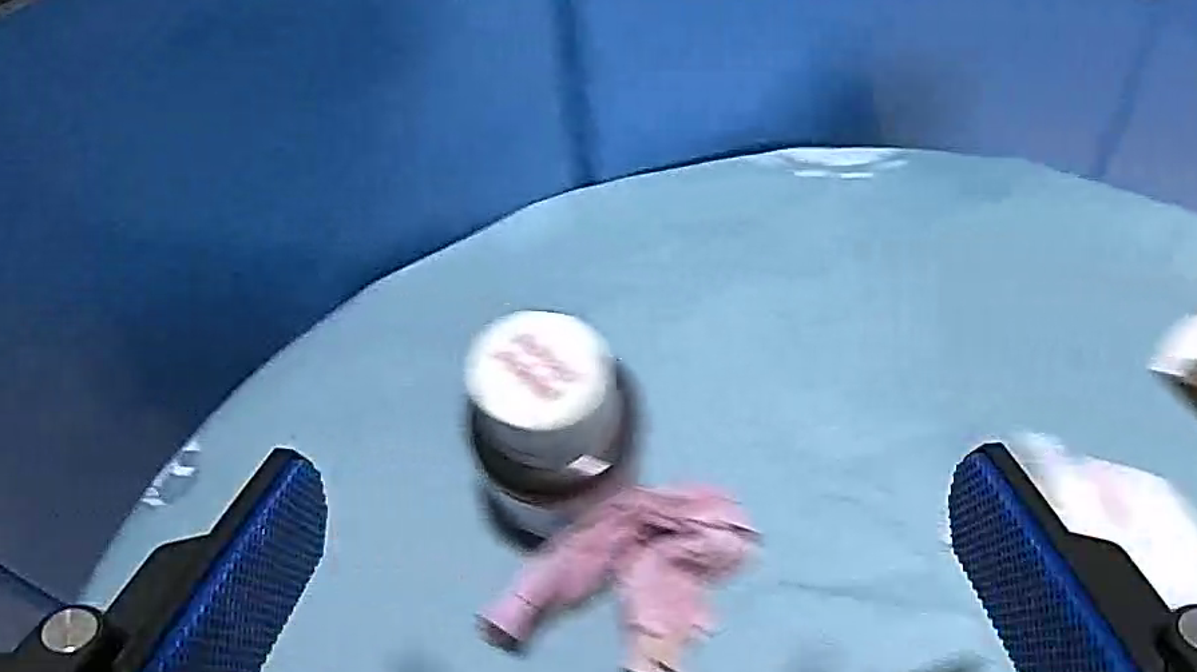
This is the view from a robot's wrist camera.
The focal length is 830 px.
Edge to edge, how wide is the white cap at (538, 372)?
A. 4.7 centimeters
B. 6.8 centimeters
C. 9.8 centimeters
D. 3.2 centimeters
D. 3.2 centimeters

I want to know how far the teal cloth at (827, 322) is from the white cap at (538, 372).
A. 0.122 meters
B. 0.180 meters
A. 0.122 meters

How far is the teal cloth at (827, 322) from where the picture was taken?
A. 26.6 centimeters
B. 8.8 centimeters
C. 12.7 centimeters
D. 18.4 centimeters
A. 26.6 centimeters

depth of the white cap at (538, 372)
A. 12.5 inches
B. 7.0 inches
B. 7.0 inches

